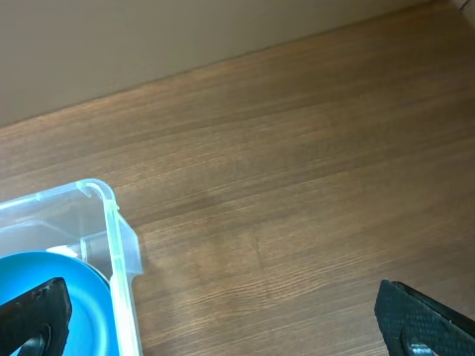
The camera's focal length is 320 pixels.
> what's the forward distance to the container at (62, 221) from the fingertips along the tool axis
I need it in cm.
24.2 cm.
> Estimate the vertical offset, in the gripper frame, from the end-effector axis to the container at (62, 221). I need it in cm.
Down 12.9 cm.
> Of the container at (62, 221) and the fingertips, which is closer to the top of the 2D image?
The container at (62, 221).
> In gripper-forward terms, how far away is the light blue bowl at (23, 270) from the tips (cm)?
21.7 cm.
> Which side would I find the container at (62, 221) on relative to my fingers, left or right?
Left.
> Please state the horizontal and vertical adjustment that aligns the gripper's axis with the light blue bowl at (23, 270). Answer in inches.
Left 9.5 in, down 7.1 in.
